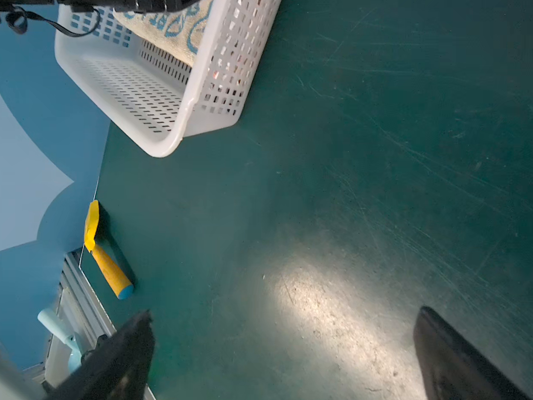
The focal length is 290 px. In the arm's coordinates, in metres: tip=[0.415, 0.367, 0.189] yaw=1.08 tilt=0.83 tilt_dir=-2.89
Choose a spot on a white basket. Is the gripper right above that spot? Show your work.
White basket: pixel (162, 100)
Where the gripper would land: (399, 251)
Error right in the picture ≈ -0.252 m
Error up in the picture ≈ 0.152 m
Picture right, in the arm's axes = (cos(yaw), sin(yaw)) = (cos(1.08), sin(1.08)) = (0.471, 0.882)
Picture up, in the arm's axes = (-sin(yaw), cos(yaw)) = (-0.882, 0.471)
Move = error right × picture right + error up × picture up = -0.252 × (0.471, 0.882) + 0.152 × (-0.882, 0.471) = (-0.253, -0.151) m
Target = tip + move = (0.415, 0.367) + (-0.253, -0.151) = (0.162, 0.216) m
Distance to move = √((-0.253)² + (-0.151)²) = 0.295 m
Lined up (within 0.02 m)? 0.295 ≥ 0.02, so no
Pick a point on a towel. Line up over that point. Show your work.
Towel: pixel (173, 31)
Where the gripper would land: (399, 251)
Error right in the picture ≈ -0.227 m
Error up in the picture ≈ 0.225 m
Picture right, in the arm's axes = (cos(yaw), sin(yaw)) = (cos(1.08), sin(1.08)) = (0.471, 0.882)
Picture up, in the arm's axes = (-sin(yaw), cos(yaw)) = (-0.882, 0.471)
Move = error right × picture right + error up × picture up = -0.227 × (0.471, 0.882) + 0.225 × (-0.882, 0.471) = (-0.305, -0.094) m
Target = tip + move = (0.415, 0.367) + (-0.305, -0.094) = (0.110, 0.273) m
Distance to move = √((-0.305)² + (-0.094)²) = 0.319 m
Lined up before moving (within 0.02 m)? 0.319 ≥ 0.02, so no
